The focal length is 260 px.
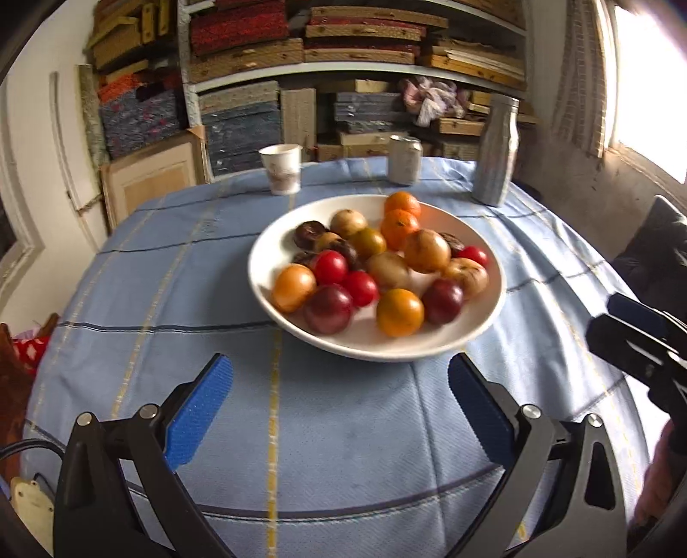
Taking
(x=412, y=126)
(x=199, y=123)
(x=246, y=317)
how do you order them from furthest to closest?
(x=412, y=126), (x=199, y=123), (x=246, y=317)

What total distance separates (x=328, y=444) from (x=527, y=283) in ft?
0.911

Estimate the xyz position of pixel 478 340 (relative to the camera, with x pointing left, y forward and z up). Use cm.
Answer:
(-12.7, 21.3, -5.3)

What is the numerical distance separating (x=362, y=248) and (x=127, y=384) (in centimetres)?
27.5

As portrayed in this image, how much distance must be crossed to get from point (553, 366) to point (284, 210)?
1.377 ft

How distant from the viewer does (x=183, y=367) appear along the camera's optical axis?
19.8 cm

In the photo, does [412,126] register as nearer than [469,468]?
No

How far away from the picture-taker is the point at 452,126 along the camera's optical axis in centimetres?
106.6

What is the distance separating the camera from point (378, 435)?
15.9cm

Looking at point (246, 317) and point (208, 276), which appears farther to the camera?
point (208, 276)

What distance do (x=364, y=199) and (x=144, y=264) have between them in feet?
1.118

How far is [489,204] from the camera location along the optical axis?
16.46 inches

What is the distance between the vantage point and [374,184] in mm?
480

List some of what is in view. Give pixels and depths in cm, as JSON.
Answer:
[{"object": "tabletop", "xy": [172, 275], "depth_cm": 29.5}]

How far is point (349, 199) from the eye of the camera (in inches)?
13.82

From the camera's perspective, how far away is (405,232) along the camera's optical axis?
0.909ft

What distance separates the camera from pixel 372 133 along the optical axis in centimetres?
117.4

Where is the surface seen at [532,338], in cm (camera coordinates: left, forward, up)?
(-19.0, 20.6, -5.4)
